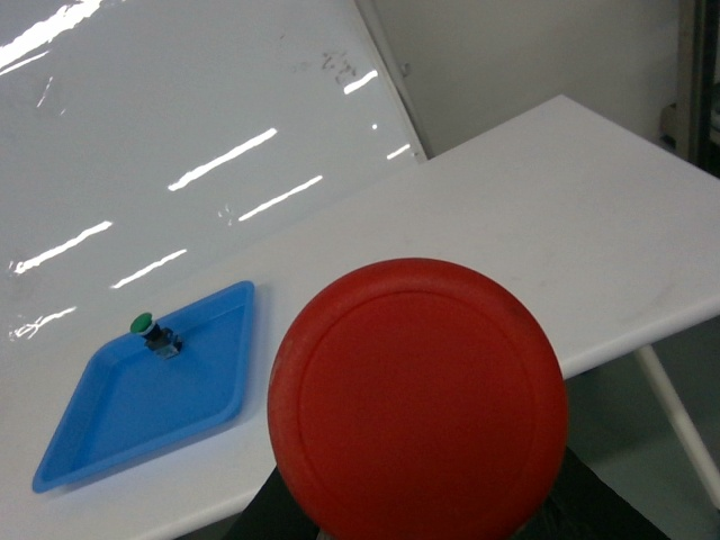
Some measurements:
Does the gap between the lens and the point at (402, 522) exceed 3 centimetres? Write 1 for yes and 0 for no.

1

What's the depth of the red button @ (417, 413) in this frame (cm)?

6.4

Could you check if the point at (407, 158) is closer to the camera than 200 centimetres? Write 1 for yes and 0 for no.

1

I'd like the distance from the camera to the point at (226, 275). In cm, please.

80.3

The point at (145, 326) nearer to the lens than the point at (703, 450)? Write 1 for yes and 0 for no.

1

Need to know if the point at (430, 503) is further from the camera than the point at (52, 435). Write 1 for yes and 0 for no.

0

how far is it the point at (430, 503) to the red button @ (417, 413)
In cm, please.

1.2

